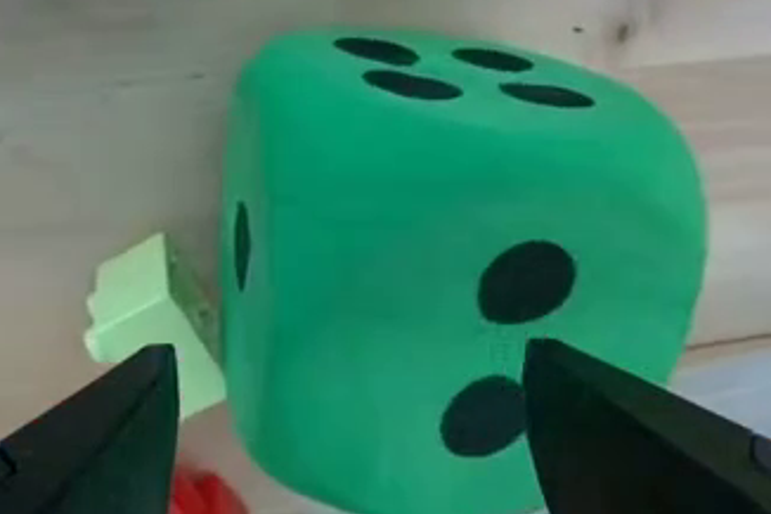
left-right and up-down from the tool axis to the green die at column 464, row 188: Right 15 mm, then up 24 mm
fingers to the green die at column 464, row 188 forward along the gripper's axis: 17 mm
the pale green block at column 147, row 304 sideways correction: Left 43 mm
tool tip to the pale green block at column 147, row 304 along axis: 57 mm
